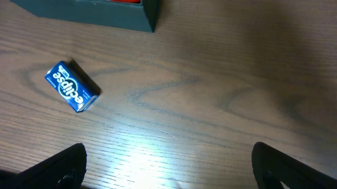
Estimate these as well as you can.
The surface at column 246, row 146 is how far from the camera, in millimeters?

254 mm.

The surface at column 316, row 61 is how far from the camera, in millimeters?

253 mm.

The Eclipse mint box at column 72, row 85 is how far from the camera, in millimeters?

252 mm.

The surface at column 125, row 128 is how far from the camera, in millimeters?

268 mm.

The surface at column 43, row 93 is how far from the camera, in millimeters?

280 mm.

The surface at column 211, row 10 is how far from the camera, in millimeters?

268 mm.

